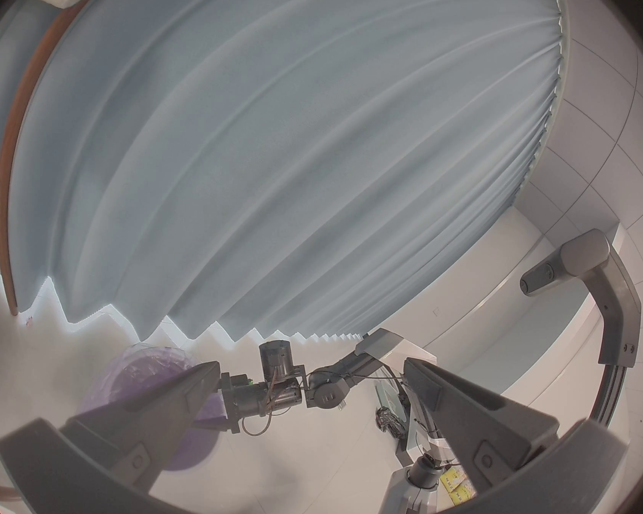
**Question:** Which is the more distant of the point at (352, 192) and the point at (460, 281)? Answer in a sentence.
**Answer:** The point at (460, 281) lies farther out.

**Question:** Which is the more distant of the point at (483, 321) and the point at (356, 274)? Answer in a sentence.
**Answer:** The point at (483, 321) lies farther out.

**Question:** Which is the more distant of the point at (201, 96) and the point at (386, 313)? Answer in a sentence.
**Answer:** The point at (386, 313) lies farther out.

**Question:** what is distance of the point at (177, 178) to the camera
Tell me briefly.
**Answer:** 28.1 centimetres from the camera.

